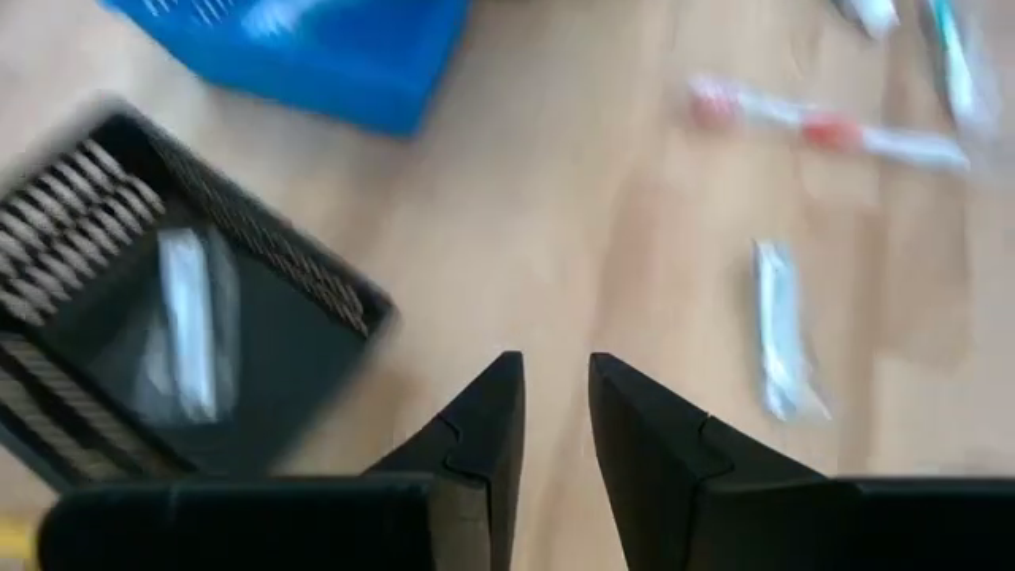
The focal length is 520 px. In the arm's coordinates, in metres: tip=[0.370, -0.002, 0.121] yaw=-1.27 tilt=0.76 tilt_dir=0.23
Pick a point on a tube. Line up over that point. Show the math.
Tube: pixel (187, 324)
Going straight down, the gripper lands at: (516, 449)
Gap right in the image: about -0.144 m
Gap up in the image: about 0.049 m
Image right, in the arm's axes = (cos(yaw), sin(yaw)) = (cos(-1.27), sin(-1.27)) = (0.296, -0.955)
Image up, in the arm's axes = (-sin(yaw), cos(yaw)) = (0.955, 0.296)
Move = gap right * image right + gap up * image up = -0.144 * (0.296, -0.955) + 0.049 * (0.955, 0.296) = (0.004, 0.152) m
New position = tip + move = (0.370, -0.002) + (0.004, 0.152) = (0.374, 0.150) m
Length of the move = sqrt(0.004^2 + 0.152^2) = 0.152 m
Lined up already (within 0.02 m)? 0.152 >= 0.02, so no
